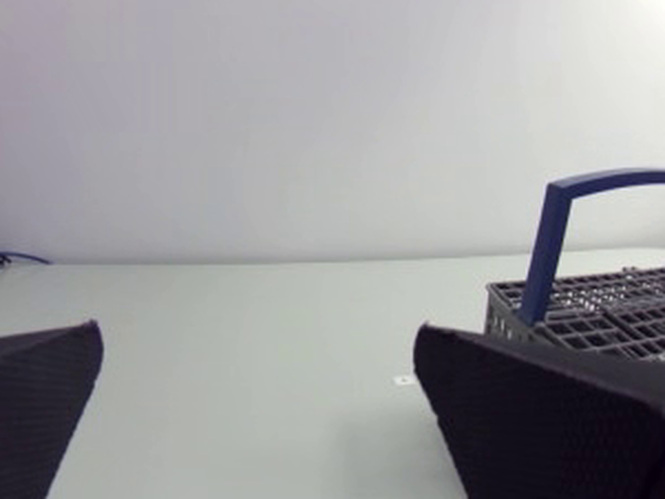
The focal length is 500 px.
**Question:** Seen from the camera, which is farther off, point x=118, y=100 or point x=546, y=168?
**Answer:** point x=546, y=168

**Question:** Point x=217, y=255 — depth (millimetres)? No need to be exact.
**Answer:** around 801mm

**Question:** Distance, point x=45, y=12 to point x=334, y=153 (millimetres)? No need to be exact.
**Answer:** around 527mm

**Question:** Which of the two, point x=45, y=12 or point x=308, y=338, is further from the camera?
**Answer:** point x=45, y=12

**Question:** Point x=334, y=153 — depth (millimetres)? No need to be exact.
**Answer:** around 785mm

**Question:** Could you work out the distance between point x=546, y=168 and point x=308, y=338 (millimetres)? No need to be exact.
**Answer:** around 579mm

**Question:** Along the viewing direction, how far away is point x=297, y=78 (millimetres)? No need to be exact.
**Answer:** around 740mm

